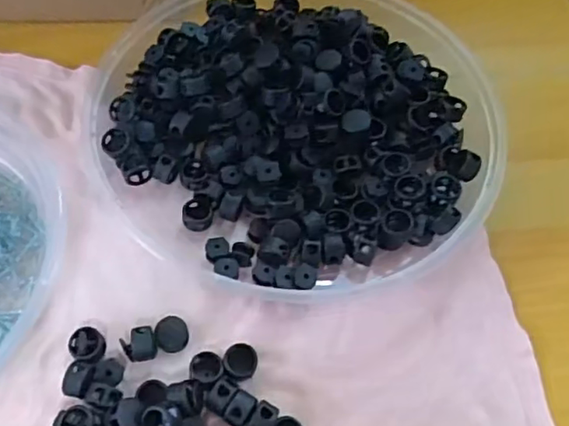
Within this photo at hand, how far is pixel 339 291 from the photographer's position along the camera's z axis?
1.056ft

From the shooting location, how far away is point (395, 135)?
0.361 m

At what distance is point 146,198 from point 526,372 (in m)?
0.224

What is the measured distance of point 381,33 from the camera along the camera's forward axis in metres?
0.388

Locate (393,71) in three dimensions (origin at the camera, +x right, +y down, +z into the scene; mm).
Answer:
(66, -87, 365)

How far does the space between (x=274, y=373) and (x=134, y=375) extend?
0.232 ft

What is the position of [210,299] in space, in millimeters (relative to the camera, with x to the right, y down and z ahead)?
(-40, 47, 316)

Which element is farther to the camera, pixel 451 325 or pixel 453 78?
pixel 453 78

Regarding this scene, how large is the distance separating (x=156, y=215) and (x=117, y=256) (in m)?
0.033

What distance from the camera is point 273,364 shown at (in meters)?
0.301

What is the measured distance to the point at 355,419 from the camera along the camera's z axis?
294 mm

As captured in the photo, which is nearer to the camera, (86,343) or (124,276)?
(86,343)

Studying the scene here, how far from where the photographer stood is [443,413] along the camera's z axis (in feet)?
0.986

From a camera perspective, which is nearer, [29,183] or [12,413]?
[12,413]

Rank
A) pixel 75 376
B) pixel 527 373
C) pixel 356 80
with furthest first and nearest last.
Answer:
pixel 356 80
pixel 527 373
pixel 75 376

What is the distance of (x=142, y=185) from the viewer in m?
0.342

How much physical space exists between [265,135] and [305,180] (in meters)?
0.036

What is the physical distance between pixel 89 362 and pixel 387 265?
0.545 ft

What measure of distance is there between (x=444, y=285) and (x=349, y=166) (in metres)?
0.085

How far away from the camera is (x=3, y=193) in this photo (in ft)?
1.079

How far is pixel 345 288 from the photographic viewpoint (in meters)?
0.322

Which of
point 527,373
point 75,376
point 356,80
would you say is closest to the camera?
point 75,376

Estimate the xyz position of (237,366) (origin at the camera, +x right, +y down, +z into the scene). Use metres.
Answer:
(-0.024, 0.077, 0.294)
